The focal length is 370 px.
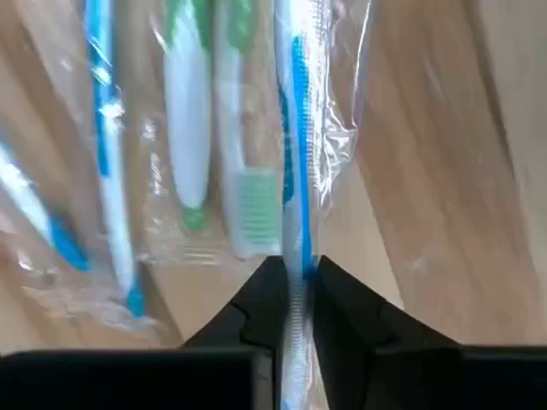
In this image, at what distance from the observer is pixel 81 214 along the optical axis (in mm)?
144

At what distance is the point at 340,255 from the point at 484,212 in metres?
0.05

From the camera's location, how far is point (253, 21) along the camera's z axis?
112mm

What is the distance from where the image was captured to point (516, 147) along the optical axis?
0.11 metres

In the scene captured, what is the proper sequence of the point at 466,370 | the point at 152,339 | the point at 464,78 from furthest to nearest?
the point at 152,339, the point at 464,78, the point at 466,370

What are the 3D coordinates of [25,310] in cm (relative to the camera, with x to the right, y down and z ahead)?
(-11.0, 4.7, 16.0)

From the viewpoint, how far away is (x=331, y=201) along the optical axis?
127 millimetres

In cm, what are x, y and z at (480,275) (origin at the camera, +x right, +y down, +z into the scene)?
(7.0, 2.4, 12.8)

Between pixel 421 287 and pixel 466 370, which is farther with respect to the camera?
pixel 421 287

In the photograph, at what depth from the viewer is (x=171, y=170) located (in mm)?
133

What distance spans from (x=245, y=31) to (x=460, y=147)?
0.247 ft

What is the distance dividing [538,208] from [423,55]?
0.06m

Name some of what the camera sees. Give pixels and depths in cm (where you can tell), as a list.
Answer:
- blue wrapped toothbrush (294, 171)
- table (440, 171): 11.9 cm

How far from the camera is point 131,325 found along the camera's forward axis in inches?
6.03

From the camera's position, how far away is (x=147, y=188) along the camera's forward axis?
0.14 metres

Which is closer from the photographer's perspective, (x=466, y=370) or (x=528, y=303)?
(x=466, y=370)

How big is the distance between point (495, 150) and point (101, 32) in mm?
131

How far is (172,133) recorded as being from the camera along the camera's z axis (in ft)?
0.41
